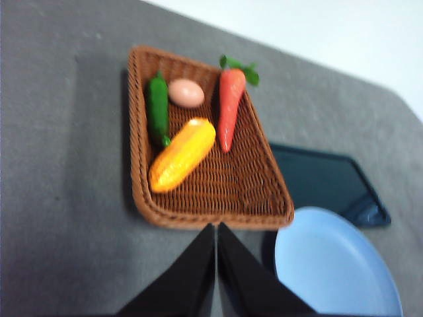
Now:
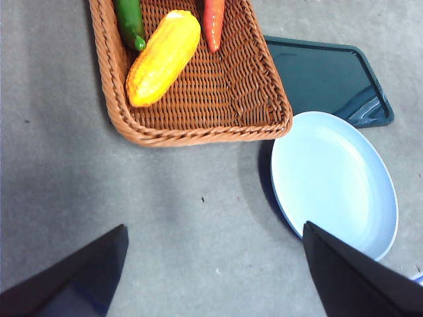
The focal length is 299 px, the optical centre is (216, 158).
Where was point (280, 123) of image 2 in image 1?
[283, 216]
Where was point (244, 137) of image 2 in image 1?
[250, 226]
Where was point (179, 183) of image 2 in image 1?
hidden
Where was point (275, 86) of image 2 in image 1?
[278, 184]
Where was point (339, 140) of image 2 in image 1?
[340, 239]
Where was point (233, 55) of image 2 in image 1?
[242, 156]
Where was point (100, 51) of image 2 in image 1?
[133, 145]
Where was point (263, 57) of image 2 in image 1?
[267, 159]
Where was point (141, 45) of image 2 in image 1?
[167, 142]
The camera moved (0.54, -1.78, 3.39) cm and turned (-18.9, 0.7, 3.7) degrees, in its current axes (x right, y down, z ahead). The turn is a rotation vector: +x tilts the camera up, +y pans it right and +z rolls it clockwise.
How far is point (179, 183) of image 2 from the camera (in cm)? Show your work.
In image 1: hidden, so can't triangulate
Estimated depth ≈ 32.1 cm
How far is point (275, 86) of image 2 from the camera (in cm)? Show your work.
In image 1: (278, 184)
Lens distortion: small
Without the rotation = (278, 184) rotated by (18.9, -0.7, -3.7) degrees = (274, 80)
Parallax in y = 80 − 86 = -6 px, too small to triangulate
Estimated depth ≈ 34.8 cm
